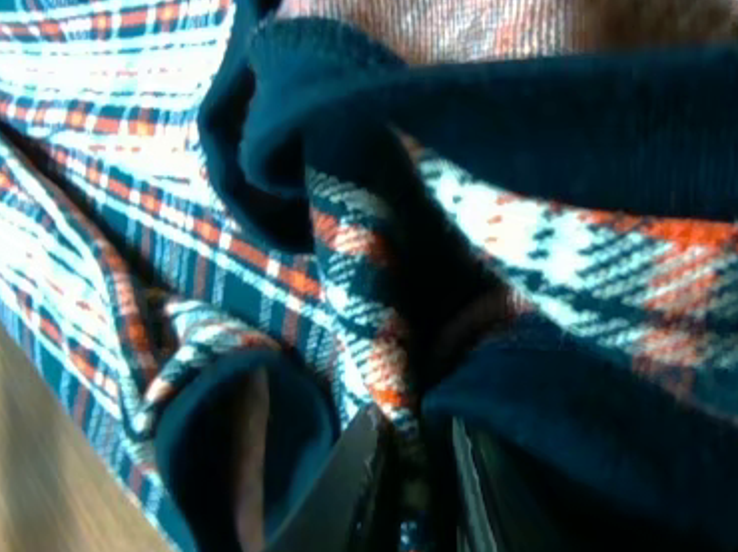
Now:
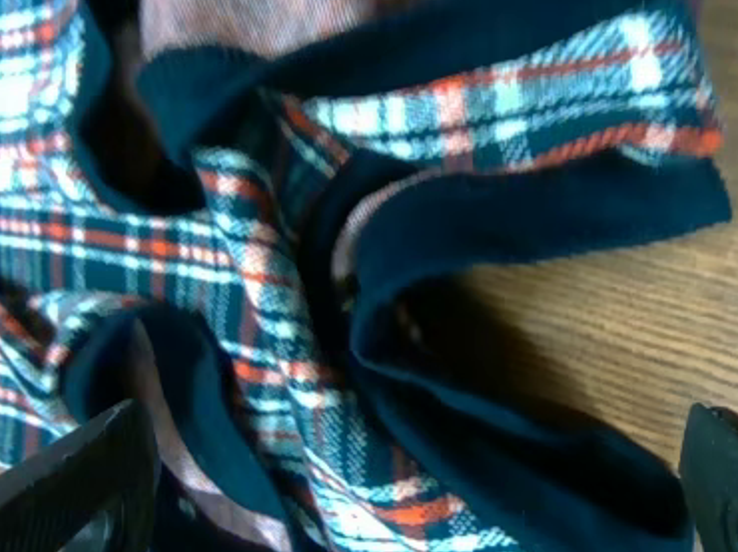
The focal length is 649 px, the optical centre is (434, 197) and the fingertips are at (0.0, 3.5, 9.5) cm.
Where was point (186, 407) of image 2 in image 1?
[284, 492]
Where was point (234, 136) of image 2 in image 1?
[371, 176]
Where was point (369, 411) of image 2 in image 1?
out of view
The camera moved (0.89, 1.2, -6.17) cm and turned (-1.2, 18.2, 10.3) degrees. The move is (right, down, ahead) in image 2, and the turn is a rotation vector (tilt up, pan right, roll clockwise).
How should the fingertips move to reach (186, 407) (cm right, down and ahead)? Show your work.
Match in image 1: (284, 492)
Lens distortion: small
Corrected for the turn = (284, 492) rotated by (1.2, -18.2, -10.3) degrees = (110, 555)
Parallax in y = 555 - 407 = 148 px
Pixels from centre = 555 - 197 = 358 px
Depth = (focal length × move down - pixels from centre × move ahead) / parallax = (649 × 1.2 - 358 × (-6.17)) / 148 = (778.8 - (-2208.86)) / 148 = 2987.66 / 148 = 20.2 cm
Right of the camera = (x - centre x) × depth / focal length = (186 - 434) × 20.2 / 649 = -7.7 cm
Down from the camera = (y - centre y) × depth / focal length = (407 - 197) × 20.2 / 649 = 6.5 cm
From the fingertips = (right, down, depth) - fingertips = (-7.7, 6.5, 20.2) - (0.0, 3.5, 9.5) = (-7.7, 3.0, 10.7) cm
Between the fingers? no
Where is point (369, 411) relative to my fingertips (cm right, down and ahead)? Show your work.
Match in image 1: out of view, so can't triangulate
Depth ≈ 15.8 cm
Right of the camera = (x - centre x) × depth / focal length = (369 - 434) × 15.8 / 649 = -1.6 cm
Down from the camera = (y - centre y) × depth / focal length = (411 - 197) × 15.8 / 649 = 5.2 cm
From the fingertips = (right, down, depth) - fingertips = (-1.6, 5.2, 15.8) - (0.0, 3.5, 9.5) = (-1.6, 1.7, 6.3) cm
Between the fingers? no
